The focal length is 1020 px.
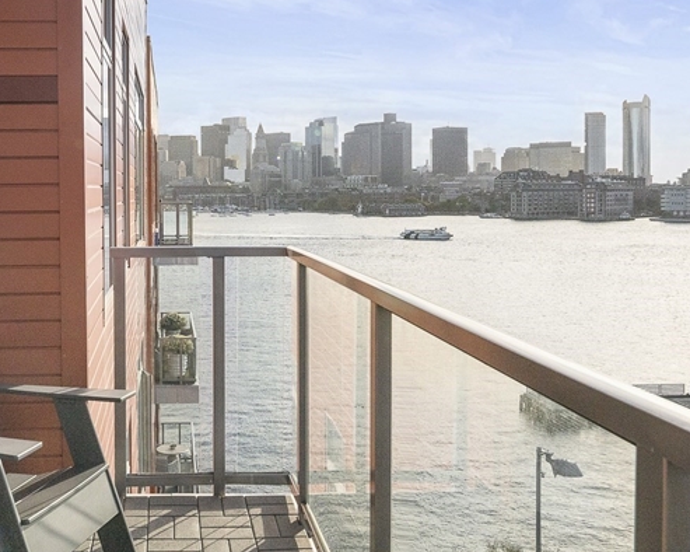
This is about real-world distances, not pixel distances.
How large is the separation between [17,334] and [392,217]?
20.2 ft

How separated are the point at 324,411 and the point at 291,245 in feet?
3.17

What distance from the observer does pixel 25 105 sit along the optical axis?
369 cm

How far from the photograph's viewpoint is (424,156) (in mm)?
12839

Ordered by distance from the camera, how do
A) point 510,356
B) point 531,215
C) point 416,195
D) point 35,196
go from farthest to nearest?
point 416,195, point 531,215, point 35,196, point 510,356

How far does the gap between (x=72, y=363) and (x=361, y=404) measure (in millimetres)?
1462

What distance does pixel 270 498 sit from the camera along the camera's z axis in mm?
4085

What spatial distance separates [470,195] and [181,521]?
5.36 metres

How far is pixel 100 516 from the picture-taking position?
3047 millimetres

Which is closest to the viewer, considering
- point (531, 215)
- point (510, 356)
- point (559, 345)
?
point (510, 356)

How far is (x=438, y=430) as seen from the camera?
1.89 meters

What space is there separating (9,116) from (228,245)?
1.02m

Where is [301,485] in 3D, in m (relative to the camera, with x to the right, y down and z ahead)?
(-0.17, 0.81, 3.92)

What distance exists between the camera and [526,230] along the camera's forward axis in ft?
36.7

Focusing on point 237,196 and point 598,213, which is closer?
point 598,213

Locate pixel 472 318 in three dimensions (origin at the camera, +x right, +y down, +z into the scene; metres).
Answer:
(0.23, 0.08, 1.79)

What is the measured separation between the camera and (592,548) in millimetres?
1160

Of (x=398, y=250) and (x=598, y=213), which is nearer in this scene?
(x=598, y=213)

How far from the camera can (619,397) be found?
110cm

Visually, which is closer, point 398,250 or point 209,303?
point 209,303

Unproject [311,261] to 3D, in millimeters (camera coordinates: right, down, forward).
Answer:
(-122, -52, 3707)

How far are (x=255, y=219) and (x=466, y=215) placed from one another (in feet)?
12.9

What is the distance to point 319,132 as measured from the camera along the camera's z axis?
15197 millimetres
